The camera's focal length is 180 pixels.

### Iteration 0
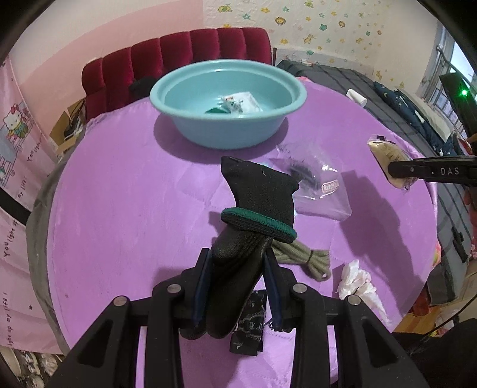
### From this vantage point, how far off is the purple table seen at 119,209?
23.6 centimetres


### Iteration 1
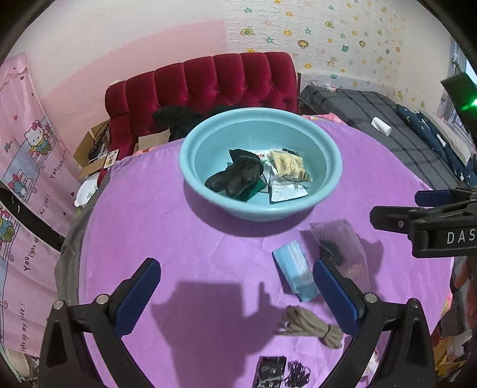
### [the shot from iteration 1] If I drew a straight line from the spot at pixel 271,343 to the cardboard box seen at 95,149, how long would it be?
130.8 centimetres

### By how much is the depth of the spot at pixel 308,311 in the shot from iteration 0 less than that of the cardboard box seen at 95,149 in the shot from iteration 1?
83.4 centimetres

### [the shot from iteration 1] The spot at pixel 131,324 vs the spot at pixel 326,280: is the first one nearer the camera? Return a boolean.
True

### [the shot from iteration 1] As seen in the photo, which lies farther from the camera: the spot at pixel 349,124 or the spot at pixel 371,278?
The spot at pixel 349,124

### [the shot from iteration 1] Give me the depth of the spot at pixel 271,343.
19.6 centimetres

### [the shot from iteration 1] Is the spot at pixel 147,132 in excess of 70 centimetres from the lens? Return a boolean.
True

